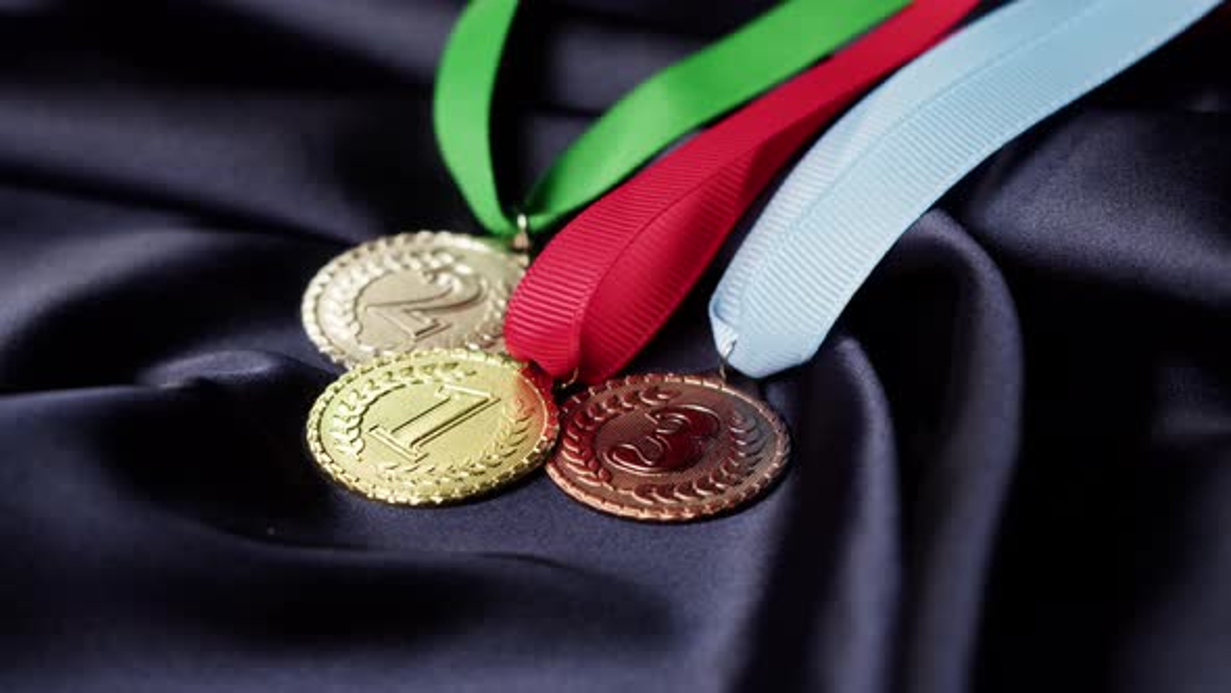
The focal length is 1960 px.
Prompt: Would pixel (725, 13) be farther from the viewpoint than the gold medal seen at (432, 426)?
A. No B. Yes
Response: B. Yes

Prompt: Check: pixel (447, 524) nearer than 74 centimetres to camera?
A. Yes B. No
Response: A. Yes

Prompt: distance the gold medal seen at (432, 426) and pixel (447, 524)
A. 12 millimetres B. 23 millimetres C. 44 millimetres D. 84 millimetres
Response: B. 23 millimetres

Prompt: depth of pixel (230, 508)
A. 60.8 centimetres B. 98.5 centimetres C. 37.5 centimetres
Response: C. 37.5 centimetres

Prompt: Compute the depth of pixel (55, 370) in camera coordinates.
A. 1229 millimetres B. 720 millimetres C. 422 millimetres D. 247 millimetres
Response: C. 422 millimetres

